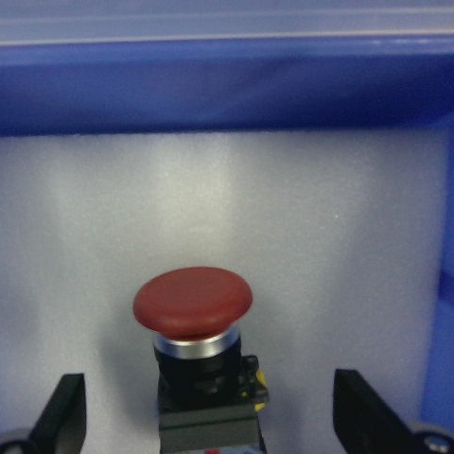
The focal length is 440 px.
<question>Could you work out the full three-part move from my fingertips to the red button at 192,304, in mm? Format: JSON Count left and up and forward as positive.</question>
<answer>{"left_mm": 6, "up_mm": 36, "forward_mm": -19}</answer>
